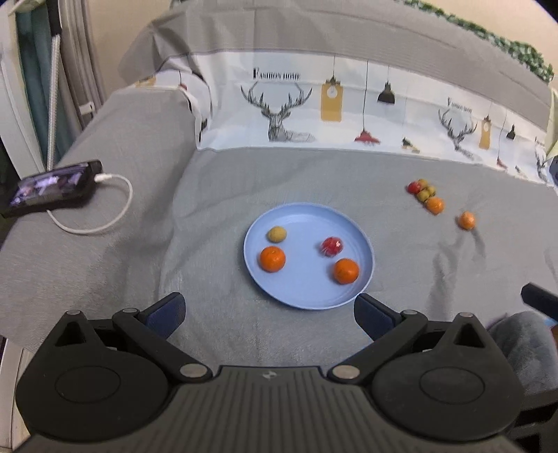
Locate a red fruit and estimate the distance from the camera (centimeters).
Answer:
(331, 247), 38.6 centimeters

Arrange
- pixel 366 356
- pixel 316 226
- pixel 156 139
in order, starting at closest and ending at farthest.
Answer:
pixel 366 356 → pixel 156 139 → pixel 316 226

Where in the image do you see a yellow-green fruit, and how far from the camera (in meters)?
[276,233], 0.403 meters

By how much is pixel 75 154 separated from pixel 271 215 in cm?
32.9

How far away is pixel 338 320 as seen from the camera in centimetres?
33.0

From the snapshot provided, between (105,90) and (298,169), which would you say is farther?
(105,90)

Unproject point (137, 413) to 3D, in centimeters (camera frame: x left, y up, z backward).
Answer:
(2.9, -3.9, -4.1)

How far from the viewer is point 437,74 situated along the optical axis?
56.4cm

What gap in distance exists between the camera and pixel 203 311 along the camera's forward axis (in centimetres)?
32.7

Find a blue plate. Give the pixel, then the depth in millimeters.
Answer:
[300, 296], 349 millimeters

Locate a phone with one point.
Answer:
(52, 190)

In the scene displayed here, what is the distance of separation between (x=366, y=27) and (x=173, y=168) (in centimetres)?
63.5

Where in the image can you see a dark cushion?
(520, 345)

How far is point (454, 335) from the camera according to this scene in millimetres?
69

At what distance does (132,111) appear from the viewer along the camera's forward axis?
1.247 ft

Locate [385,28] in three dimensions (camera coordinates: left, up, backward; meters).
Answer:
(-0.320, 0.574, -0.504)

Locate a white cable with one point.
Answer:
[129, 198]

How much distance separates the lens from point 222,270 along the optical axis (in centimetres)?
37.2

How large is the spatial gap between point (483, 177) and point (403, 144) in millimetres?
290

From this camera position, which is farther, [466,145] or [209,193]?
[466,145]

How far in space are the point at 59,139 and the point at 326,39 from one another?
2.784ft

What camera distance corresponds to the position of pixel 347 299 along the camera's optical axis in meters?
0.334

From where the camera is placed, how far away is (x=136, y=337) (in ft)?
0.237
